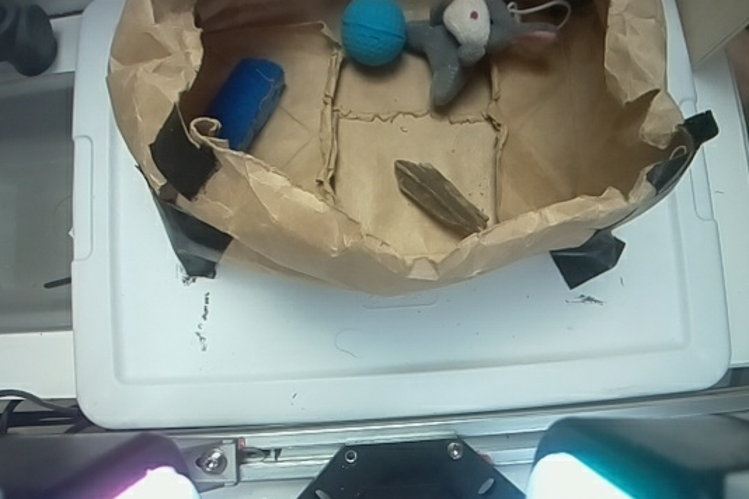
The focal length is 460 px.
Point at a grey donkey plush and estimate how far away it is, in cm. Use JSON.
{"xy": [476, 25], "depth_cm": 25.2}
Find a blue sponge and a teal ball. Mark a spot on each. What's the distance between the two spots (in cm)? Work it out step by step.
Blue sponge: pixel (246, 103), depth ~ 27.5 cm
Teal ball: pixel (373, 25), depth ~ 26.3 cm
Offset across the image ~ 8.7 cm
Depth offset = 27.5 - 26.3 = 1.2 cm
Distance = sqrt(offset across the image**2 + depth offset**2) = sqrt(8.7**2 + 1.2**2) = 8.8 cm
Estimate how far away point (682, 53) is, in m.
0.289
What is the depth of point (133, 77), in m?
0.184
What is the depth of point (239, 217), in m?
0.168
